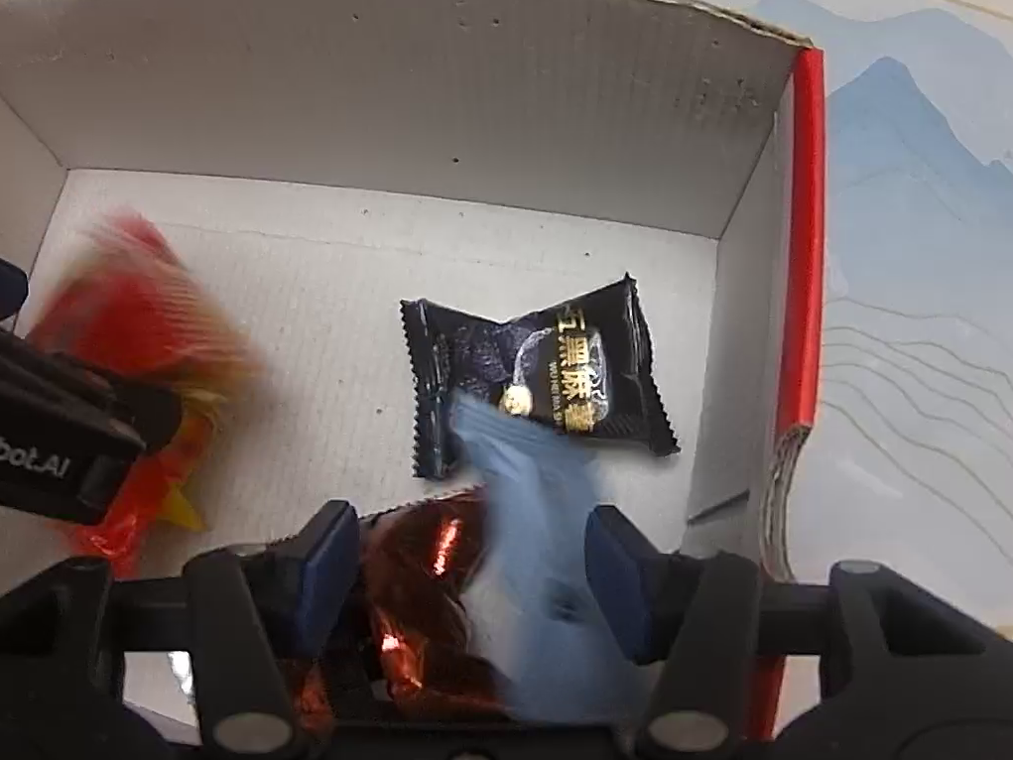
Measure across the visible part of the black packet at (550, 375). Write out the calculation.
True size ≈ 7.2 cm
Opposite edges: (416, 389), (651, 365)
Size in pixels = √((651 − 416)² + (389 − 365)²) = 236 px
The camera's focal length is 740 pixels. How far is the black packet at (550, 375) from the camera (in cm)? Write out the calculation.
Depth = focal length × true size / size in pixels = 740 × 7.2 / 236 = 22.6 cm
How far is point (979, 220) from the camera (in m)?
0.247
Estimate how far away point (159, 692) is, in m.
0.217
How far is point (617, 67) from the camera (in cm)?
18.1
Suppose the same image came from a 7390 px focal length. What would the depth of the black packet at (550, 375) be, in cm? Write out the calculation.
Depth = focal length × true size / size in pixels = 7390 × 7.2 / 236 = 225.5 cm
